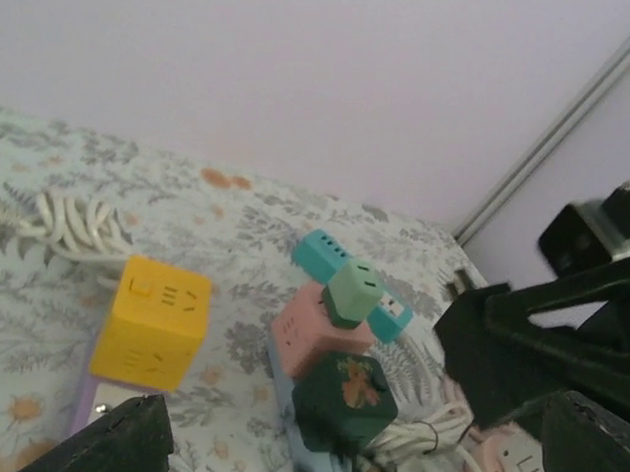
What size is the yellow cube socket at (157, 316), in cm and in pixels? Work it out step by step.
Physical span ≈ 8.2 cm
Edges: (135, 384), (175, 266)
Span in the image = √((175 − 135)² + (384 − 266)²) = 125 px
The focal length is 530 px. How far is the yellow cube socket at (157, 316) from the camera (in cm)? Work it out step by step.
Distance = focal length × physical span ÷ span in the image = 530 × 8.2 ÷ 125 = 34.8 cm
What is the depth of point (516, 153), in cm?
93.5
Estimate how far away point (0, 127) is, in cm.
50.5
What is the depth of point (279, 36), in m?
0.60
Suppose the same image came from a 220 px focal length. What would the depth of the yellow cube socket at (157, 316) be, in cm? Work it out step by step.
Distance = focal length × physical span ÷ span in the image = 220 × 8.2 ÷ 125 = 14.4 cm
